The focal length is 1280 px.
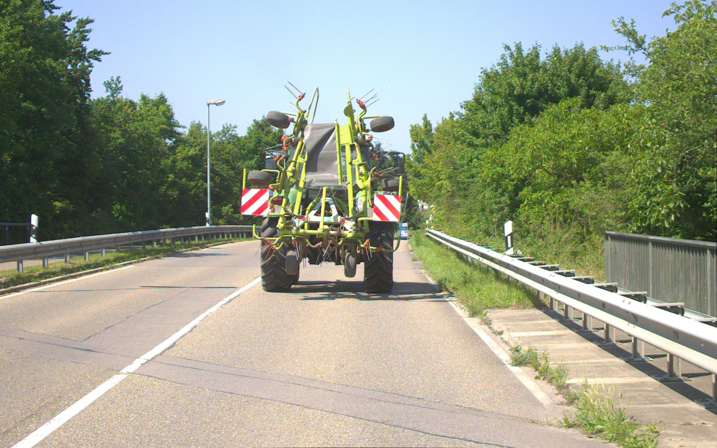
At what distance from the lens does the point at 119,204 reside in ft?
198

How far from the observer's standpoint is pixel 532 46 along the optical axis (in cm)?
4142

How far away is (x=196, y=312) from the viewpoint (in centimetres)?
1790

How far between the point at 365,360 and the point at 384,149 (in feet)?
27.3

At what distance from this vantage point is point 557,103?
39.8 meters

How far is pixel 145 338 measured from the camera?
14441 millimetres

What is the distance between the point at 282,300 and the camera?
20571mm

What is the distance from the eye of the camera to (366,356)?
13.0 m

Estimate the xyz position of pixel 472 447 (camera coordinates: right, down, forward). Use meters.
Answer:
(0.75, 1.45, 8.19)

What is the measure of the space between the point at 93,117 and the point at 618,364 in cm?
4237

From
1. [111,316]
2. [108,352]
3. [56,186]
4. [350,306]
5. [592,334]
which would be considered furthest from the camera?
[56,186]

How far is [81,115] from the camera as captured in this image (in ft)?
146

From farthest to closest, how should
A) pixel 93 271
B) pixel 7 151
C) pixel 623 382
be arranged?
pixel 7 151, pixel 93 271, pixel 623 382

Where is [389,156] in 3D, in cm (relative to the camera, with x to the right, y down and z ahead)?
(62, -115, 2362)

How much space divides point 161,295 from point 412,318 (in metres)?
5.32

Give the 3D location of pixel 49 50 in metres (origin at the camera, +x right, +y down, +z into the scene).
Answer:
(-8.68, -4.76, 36.29)

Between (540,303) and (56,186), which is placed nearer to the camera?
(540,303)

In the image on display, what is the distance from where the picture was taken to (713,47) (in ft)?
51.1

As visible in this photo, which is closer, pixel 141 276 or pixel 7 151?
pixel 141 276

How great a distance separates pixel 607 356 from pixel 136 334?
18.3 feet

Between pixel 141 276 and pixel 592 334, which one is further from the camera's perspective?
pixel 141 276

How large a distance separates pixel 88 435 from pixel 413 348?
5.98 metres

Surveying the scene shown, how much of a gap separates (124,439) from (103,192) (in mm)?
52540
